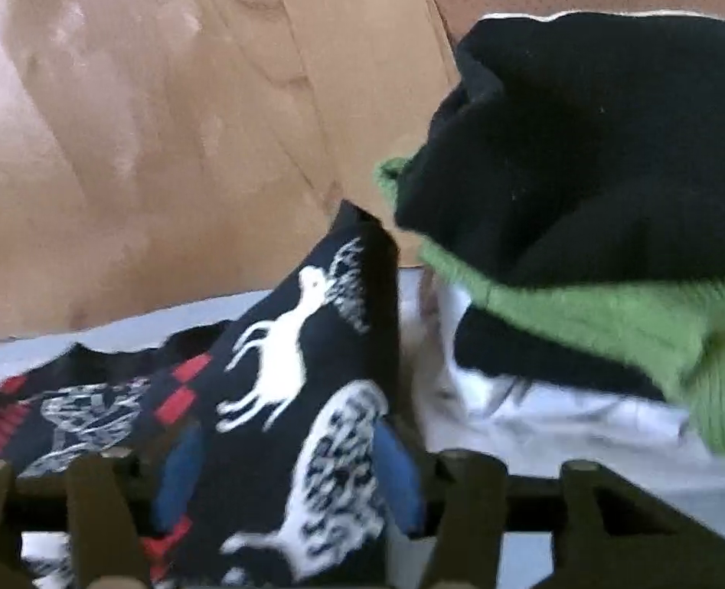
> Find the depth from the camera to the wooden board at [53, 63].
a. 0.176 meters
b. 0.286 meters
b
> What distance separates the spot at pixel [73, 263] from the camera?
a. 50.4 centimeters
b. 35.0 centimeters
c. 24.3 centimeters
b
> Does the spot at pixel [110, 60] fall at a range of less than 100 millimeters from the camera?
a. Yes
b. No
b
